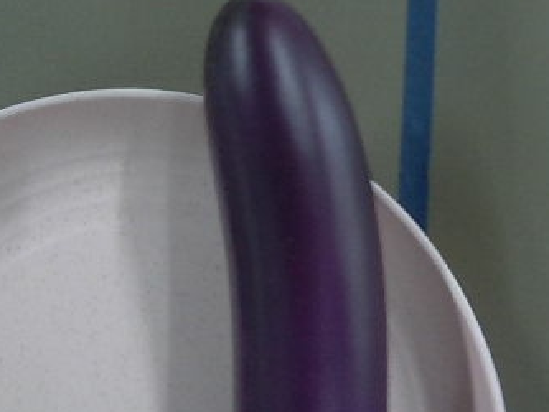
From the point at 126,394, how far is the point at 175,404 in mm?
16

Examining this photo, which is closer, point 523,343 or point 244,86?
point 244,86

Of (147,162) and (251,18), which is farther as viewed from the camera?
(147,162)

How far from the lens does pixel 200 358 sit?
24.2 centimetres

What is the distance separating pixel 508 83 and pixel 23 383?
180mm

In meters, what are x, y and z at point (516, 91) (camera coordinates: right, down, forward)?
(0.079, -0.037, 0.244)

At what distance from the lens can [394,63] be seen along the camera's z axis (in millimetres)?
248

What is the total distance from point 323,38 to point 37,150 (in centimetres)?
9.7

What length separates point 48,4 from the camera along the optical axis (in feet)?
0.852

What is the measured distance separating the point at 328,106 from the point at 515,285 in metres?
0.085

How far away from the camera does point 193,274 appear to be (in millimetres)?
244

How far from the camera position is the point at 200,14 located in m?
0.255

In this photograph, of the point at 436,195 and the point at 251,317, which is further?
the point at 436,195

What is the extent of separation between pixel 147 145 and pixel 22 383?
8.3 cm

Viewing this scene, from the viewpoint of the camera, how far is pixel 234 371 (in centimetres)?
22.3

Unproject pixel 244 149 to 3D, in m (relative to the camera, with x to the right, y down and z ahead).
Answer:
(-0.008, -0.016, 0.209)

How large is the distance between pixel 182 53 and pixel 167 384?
4.18 inches

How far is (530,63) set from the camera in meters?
0.244

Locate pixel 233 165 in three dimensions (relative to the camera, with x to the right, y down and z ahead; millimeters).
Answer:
(-11, -11, 213)

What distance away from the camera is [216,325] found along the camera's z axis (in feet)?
0.793

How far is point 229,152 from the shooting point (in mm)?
213
